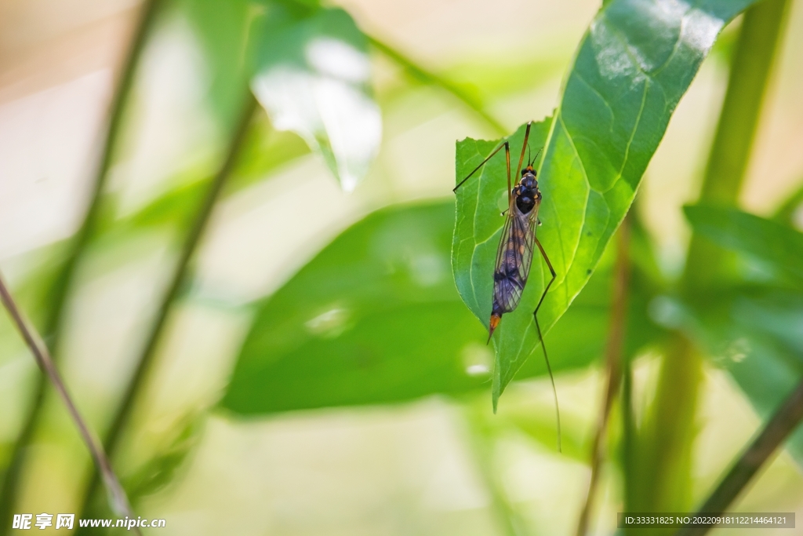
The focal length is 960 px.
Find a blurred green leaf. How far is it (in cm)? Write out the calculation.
Position in the image: (385, 323)
Edge pixels: (243, 345), (606, 291)
Size in pixels = √((606 − 243)² + (345 − 291)²) = 367 px
Real size ≈ 4.7 cm
Depth = focal length × real size / size in pixels = 960 × 4.7 / 367 = 12.3 cm
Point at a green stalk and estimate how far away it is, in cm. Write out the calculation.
Position in the image: (171, 294)
Edge pixels: (85, 512), (252, 95)
Size in pixels = √((252 − 85)² + (512 − 95)²) = 449 px
Real size ≈ 6.2 cm
Depth = focal length × real size / size in pixels = 960 × 6.2 / 449 = 13.3 cm
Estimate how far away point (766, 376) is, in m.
0.11
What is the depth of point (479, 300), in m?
0.07
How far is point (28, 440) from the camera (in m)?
0.13
